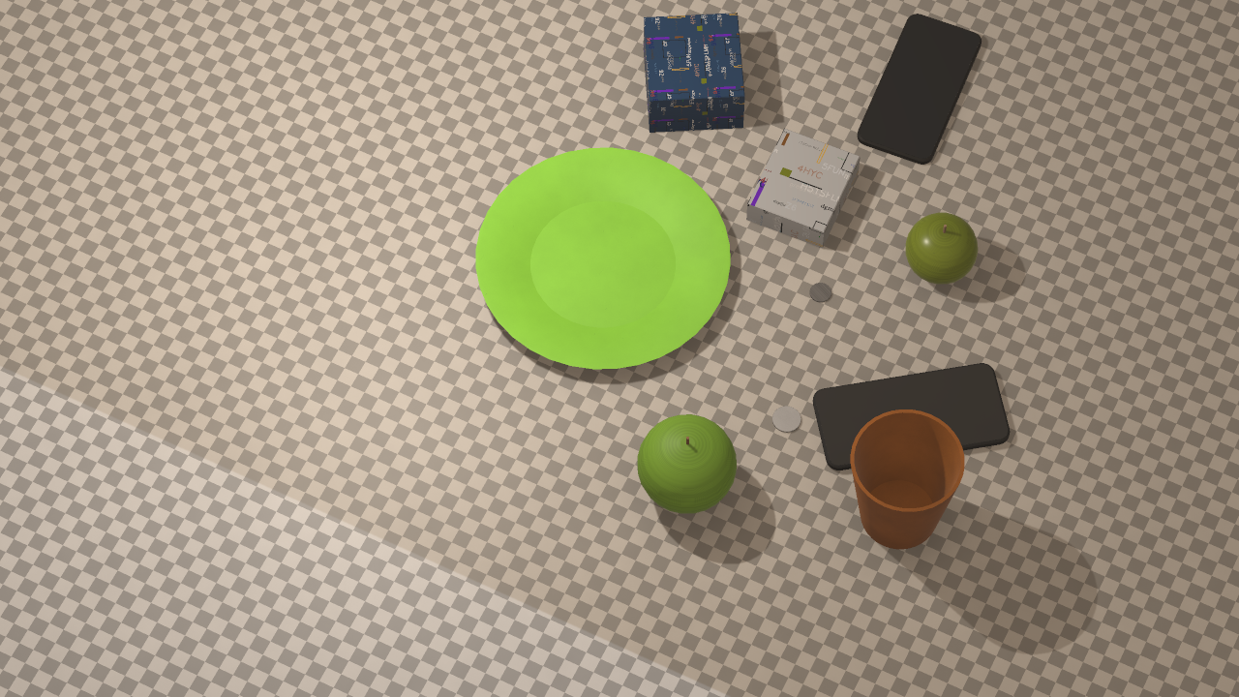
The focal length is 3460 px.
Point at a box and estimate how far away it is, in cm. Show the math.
Pixel: (693, 73)
Edges: (691, 14), (697, 129)
Size in pixels = √((697 − 691)² + (129 − 14)²) = 115 px
Real size ≈ 10.1 cm
Distance from the camera = focal length × real size / size in pixels = 3460 × 10.1 / 115 = 303.9 cm
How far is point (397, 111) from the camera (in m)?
3.056
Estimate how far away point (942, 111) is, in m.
3.044
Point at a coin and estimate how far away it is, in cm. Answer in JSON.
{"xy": [820, 292], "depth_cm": 296.6}
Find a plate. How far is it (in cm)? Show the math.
Pixel: (603, 257)
Edges: (476, 258), (729, 258)
Size in pixels = 729 − 476 = 253 px
Real size ≈ 21.7 cm
Distance from the camera = focal length × real size / size in pixels = 3460 × 21.7 / 253 = 296.8 cm
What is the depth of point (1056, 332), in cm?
295.0
